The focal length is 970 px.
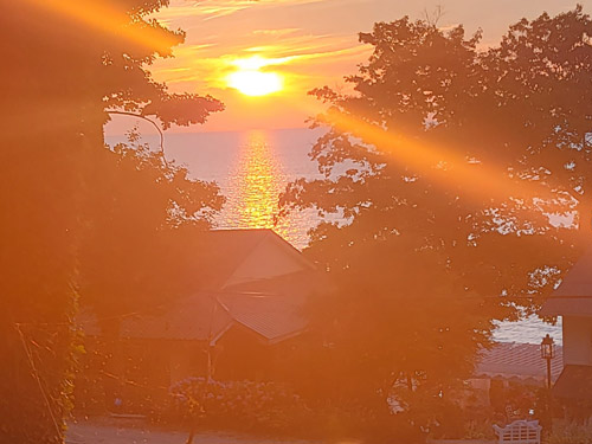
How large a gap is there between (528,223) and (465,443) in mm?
17750

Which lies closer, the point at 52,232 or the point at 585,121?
the point at 52,232

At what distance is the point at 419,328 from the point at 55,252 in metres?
17.5

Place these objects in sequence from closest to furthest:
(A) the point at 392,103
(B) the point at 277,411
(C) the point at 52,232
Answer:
1. (C) the point at 52,232
2. (B) the point at 277,411
3. (A) the point at 392,103

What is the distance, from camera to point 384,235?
3143 centimetres

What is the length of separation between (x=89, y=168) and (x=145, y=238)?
10481 mm

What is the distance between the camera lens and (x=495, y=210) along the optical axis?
1583 inches

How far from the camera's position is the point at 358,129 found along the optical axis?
38.6 metres

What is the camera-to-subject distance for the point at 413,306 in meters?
26.8

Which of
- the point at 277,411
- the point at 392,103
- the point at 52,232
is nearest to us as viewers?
the point at 52,232

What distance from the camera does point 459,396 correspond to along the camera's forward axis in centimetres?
3143

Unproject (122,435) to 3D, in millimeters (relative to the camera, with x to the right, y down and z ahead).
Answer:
(-4277, 5255, 23922)

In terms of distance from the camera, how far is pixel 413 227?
119ft

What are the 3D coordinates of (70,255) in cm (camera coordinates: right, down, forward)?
(-254, 37, 1094)

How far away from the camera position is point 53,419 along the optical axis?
35.7 feet

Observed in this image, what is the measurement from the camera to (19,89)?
35.1ft

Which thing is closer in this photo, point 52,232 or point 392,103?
point 52,232

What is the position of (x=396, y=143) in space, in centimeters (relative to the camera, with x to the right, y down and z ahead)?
(387, -303, 3761)

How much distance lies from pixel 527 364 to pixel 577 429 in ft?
50.3

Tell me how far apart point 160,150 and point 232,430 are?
7955 mm

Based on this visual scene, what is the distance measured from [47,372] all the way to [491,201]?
1195 inches

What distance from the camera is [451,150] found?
38304 millimetres
